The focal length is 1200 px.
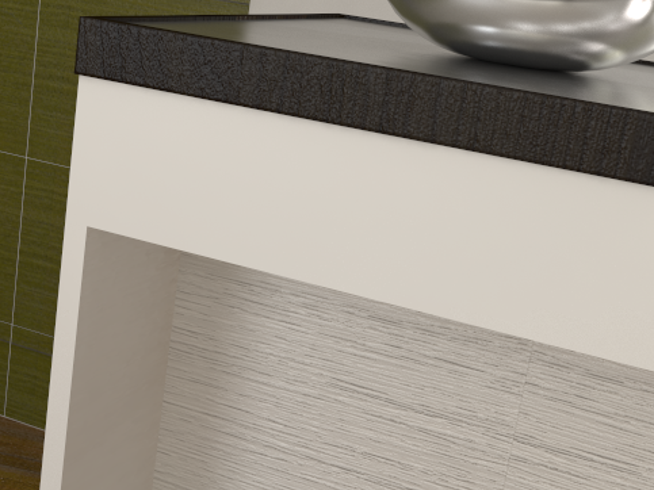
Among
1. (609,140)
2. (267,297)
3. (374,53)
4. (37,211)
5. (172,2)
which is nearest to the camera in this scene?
(609,140)

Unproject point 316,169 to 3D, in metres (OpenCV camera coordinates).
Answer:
(-0.01, -0.06, 1.03)

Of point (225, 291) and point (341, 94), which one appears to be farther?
point (225, 291)

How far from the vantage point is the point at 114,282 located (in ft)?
3.95

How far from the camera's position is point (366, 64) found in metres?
1.00

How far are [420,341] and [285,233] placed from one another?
257 millimetres

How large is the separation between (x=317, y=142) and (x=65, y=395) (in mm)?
374

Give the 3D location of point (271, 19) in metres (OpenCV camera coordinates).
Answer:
(-0.07, -0.27, 1.45)

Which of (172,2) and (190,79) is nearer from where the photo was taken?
(190,79)

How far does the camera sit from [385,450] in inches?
50.5

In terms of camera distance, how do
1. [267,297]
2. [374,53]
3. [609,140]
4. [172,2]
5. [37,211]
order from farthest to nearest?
[37,211]
[172,2]
[267,297]
[374,53]
[609,140]

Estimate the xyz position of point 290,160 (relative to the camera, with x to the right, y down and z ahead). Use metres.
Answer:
(-0.03, -0.07, 1.04)

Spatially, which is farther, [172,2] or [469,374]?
[172,2]

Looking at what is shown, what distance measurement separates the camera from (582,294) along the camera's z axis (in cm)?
97

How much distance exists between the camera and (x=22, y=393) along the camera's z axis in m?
2.88

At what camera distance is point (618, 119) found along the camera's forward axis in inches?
36.7

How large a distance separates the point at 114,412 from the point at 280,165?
0.38 metres

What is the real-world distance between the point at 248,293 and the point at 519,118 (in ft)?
1.47

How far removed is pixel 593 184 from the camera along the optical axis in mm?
951

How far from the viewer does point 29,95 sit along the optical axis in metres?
2.72

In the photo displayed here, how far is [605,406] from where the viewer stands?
3.90 ft

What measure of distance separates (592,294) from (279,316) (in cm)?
42

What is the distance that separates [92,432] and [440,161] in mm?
489
